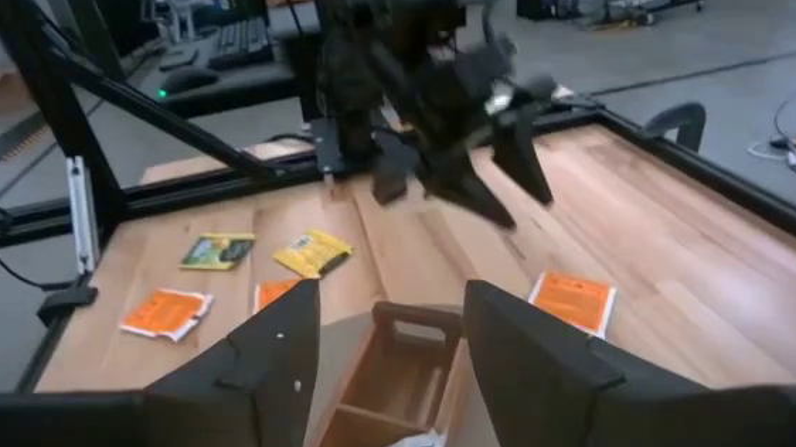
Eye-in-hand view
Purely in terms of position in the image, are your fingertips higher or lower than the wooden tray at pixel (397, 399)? Higher.
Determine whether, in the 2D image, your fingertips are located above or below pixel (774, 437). Above.
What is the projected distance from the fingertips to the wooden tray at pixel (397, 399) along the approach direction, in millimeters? Around 177 mm.
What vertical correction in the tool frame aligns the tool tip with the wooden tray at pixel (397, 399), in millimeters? Down: 189 mm.
